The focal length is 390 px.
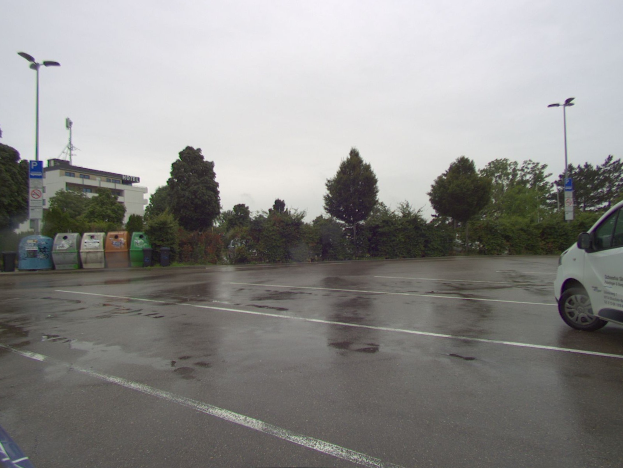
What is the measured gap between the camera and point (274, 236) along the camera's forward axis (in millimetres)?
21844

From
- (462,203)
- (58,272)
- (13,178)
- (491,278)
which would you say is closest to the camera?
(491,278)

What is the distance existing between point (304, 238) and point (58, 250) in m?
12.1

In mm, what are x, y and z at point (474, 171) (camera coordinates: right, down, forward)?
(10455, -3914, 25420)

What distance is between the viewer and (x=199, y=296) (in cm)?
2344

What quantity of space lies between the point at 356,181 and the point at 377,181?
1566mm

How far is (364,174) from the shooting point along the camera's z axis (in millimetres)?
22525

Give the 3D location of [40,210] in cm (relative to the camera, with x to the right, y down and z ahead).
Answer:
(-1359, -113, 1897)

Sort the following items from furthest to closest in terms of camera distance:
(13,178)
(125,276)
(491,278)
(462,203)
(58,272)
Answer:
(462,203) → (13,178) → (58,272) → (125,276) → (491,278)

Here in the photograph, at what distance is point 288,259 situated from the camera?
72.1 ft

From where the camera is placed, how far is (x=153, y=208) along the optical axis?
200 feet

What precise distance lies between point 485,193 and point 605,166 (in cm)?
3816

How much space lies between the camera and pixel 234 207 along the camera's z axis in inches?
2110

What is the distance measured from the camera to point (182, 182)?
2375 cm

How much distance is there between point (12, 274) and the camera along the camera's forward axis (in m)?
16.8

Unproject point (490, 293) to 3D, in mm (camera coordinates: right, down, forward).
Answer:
(4285, 1394, 9489)

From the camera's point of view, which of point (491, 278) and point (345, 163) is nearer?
point (491, 278)

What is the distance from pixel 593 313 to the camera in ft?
19.0

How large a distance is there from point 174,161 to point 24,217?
8.63 metres

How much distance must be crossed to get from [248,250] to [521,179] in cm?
5266

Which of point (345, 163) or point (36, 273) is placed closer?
point (36, 273)

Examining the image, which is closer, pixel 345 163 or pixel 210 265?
pixel 210 265

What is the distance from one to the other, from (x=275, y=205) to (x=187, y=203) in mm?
39958
